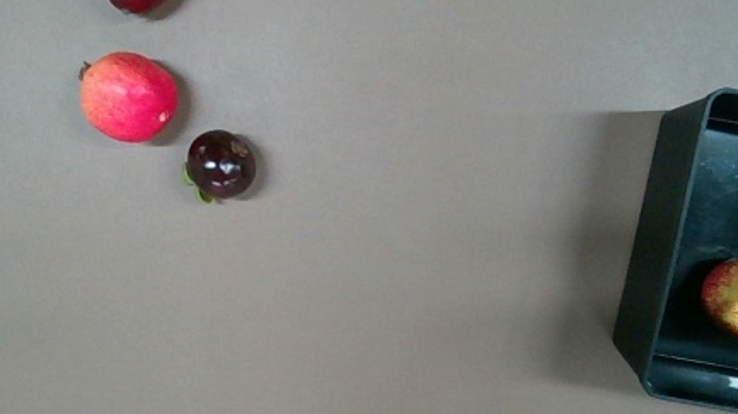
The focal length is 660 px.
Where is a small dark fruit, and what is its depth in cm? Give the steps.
Location: (220, 166)
Opposite edges: (184, 166), (254, 166)
Size in the image = 254 - 184 = 70 px
Actual size: about 6.1 cm
Distance = focal length * actual size / size in the image = 660 * 6.1 / 70 = 57.5 cm
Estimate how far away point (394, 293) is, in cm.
62.0
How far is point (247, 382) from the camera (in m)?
0.640
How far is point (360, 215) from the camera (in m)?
0.613
